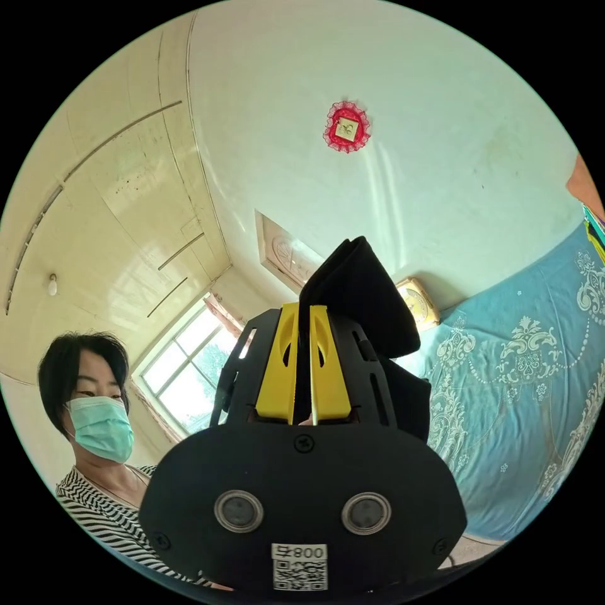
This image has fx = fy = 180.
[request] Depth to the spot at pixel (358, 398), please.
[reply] In this image, the depth of the spot at pixel (358, 398) is roughly 6.3 cm.
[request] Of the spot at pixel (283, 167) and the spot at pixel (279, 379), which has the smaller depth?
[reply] Measured from the camera, the closer of the spot at pixel (283, 167) and the spot at pixel (279, 379) is the spot at pixel (279, 379).
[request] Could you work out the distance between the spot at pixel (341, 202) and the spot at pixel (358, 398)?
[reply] Measured in 3D, the distance from the spot at pixel (341, 202) to the spot at pixel (358, 398) is 117.1 cm.
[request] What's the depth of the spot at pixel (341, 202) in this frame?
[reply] The spot at pixel (341, 202) is at a depth of 97.8 cm.
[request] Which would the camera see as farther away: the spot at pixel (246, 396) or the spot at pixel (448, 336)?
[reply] Given the spot at pixel (246, 396) and the spot at pixel (448, 336), the farther one from the lens is the spot at pixel (448, 336).
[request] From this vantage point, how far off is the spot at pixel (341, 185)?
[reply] The camera is separated from the spot at pixel (341, 185) by 88.3 cm.
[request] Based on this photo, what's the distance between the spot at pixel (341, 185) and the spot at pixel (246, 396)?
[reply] Measured point to point, the spot at pixel (341, 185) and the spot at pixel (246, 396) are 114.2 cm apart.
